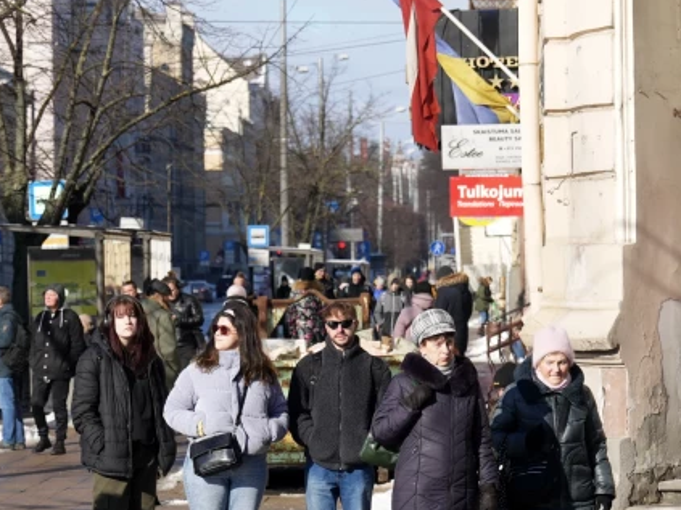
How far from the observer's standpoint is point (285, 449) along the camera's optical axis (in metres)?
14.4

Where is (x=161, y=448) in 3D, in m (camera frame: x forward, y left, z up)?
(9.08, 0.90, -0.97)

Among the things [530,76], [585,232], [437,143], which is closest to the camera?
[585,232]

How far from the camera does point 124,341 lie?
9056 mm

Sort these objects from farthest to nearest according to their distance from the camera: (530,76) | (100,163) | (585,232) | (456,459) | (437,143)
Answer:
(100,163)
(437,143)
(530,76)
(585,232)
(456,459)

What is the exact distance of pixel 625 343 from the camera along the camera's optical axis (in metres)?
10.5

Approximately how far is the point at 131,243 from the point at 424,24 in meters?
8.85

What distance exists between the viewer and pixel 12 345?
60.4ft

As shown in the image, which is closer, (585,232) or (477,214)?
(585,232)

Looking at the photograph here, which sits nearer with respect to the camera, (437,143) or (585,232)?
(585,232)

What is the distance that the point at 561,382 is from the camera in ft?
26.7

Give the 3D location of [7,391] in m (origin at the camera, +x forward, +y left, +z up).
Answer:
(18.27, 3.38, -1.39)

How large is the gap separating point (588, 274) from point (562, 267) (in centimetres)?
29

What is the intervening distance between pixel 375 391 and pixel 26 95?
19915 millimetres

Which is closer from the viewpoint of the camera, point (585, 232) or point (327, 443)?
point (327, 443)

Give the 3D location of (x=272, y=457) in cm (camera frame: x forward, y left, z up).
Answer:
(1443, 54, -162)

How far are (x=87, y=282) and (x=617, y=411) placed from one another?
14530 mm

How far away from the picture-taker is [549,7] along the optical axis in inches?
433

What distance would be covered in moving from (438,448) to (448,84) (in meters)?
15.2

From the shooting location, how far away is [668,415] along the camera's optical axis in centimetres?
1075

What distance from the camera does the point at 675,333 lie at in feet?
35.4

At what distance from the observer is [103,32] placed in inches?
1310

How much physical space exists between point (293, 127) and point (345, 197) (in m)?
3.61
